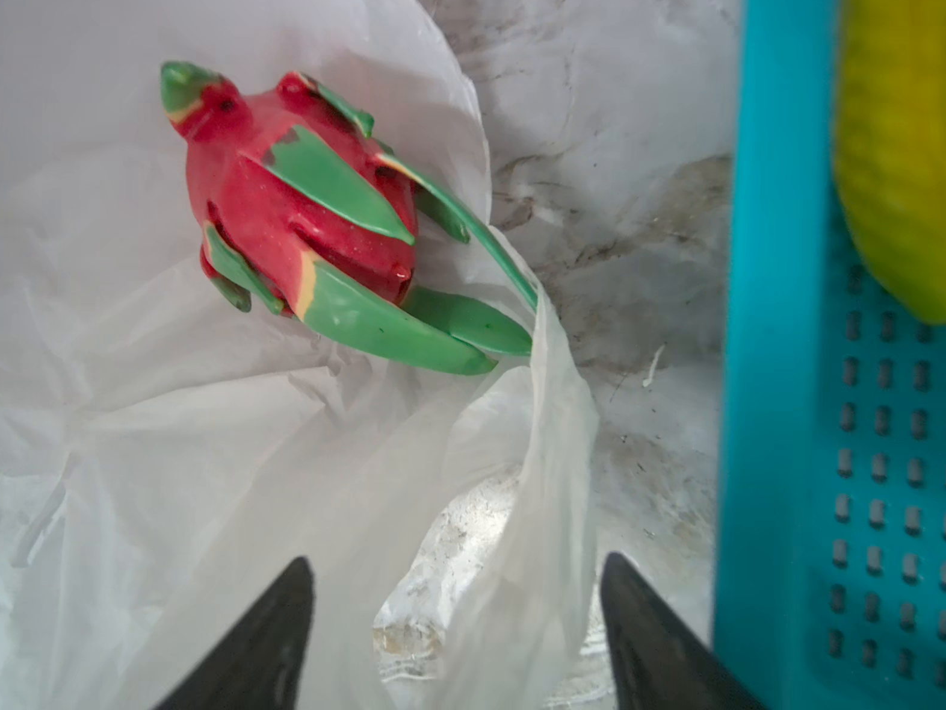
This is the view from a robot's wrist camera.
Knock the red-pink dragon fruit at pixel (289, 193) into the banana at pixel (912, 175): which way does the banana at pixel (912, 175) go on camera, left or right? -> right
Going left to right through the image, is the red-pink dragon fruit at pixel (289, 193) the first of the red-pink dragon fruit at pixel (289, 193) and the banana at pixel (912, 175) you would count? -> yes
